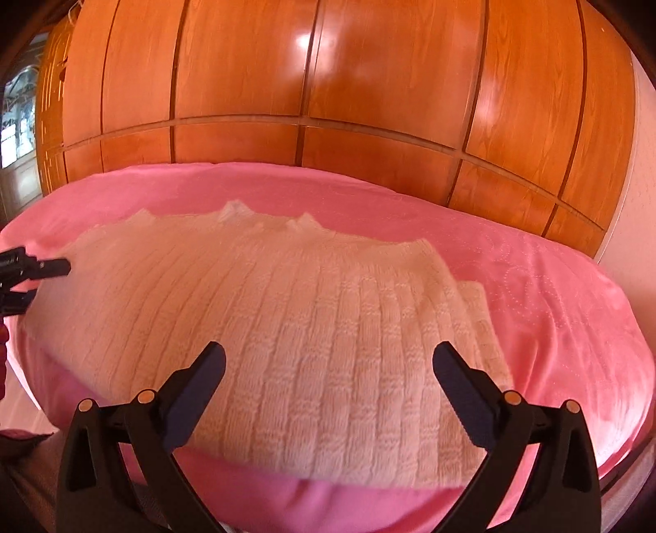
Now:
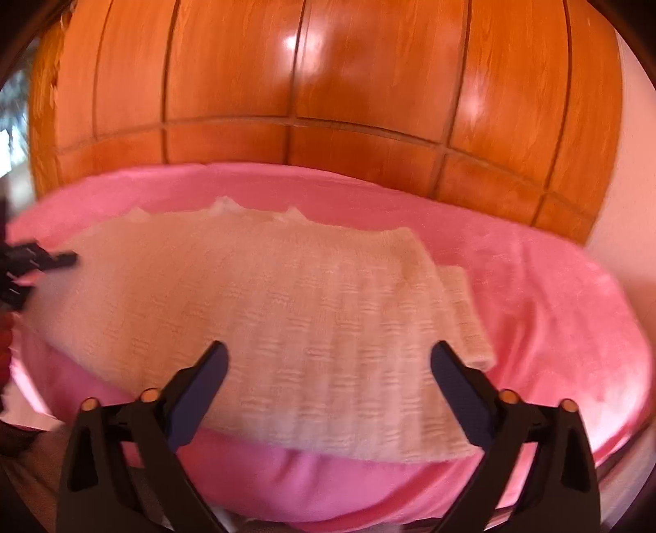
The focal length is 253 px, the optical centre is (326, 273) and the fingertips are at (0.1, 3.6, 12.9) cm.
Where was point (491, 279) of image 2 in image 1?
[508, 294]
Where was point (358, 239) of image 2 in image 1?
[375, 250]
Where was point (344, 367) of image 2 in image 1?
[363, 397]
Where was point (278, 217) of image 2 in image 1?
[292, 224]
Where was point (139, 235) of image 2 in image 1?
[144, 238]
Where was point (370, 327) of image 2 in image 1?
[392, 353]
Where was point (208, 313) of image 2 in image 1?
[216, 327]
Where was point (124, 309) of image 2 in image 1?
[126, 321]
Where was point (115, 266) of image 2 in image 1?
[118, 275]
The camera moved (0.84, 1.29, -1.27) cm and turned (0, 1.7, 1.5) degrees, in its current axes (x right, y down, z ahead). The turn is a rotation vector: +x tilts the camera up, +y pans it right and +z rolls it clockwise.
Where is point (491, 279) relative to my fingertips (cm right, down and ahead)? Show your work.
In image 1: (508, 294)
Lens distortion: too large to triangulate
Depth ≈ 27.3 cm
Right of the camera ≈ 21.0 cm
Down from the camera ≈ 0.7 cm
From the fingertips = (right, down, depth) - fingertips = (21.0, 0.7, 27.3) - (0.1, 3.6, 12.9) = (20.9, -2.9, 14.4) cm
Would the fingertips close on that exact spot? no
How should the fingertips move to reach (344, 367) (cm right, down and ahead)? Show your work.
In image 1: (363, 397)
Lens distortion: too large to triangulate
Depth ≈ 14.1 cm
Right of the camera ≈ 1.0 cm
Down from the camera ≈ 5.5 cm
From the fingertips = (right, down, depth) - fingertips = (1.0, 5.5, 14.1) - (0.1, 3.6, 12.9) = (0.9, 1.9, 1.2) cm
Would the fingertips close on that exact spot? no
